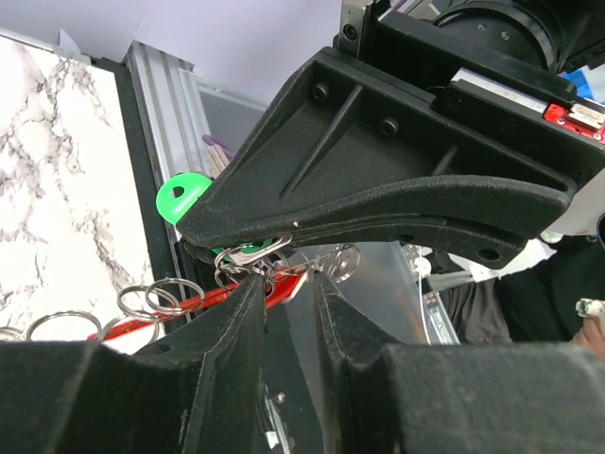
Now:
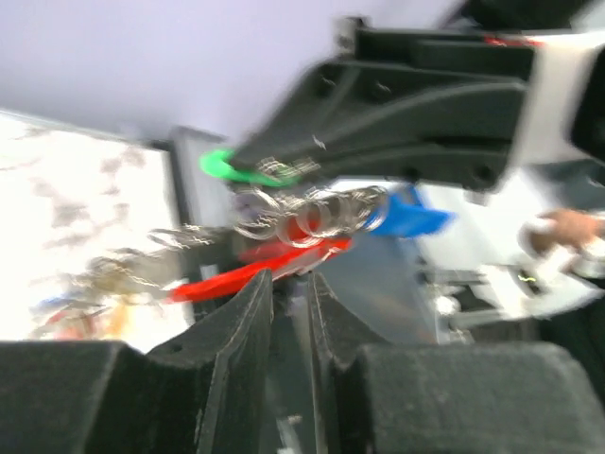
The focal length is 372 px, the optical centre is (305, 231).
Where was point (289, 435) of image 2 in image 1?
[277, 415]
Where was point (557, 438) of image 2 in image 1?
on the gripper
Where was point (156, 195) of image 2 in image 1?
[109, 128]
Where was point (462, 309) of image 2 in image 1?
[436, 271]
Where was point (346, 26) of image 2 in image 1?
moved
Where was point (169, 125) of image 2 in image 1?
[123, 40]
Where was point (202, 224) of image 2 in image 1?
[169, 169]
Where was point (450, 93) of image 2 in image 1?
moved
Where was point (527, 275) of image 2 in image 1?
hidden
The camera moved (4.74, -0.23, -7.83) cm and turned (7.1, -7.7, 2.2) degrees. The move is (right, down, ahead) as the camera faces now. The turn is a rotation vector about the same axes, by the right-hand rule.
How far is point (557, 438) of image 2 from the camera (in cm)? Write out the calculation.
In image 1: it moves with the camera, so can't triangulate
Depth by eye ~ 2.9 cm
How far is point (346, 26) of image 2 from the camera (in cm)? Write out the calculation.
In image 1: it moved, so can't triangulate
Depth by eye ~ 17.9 cm
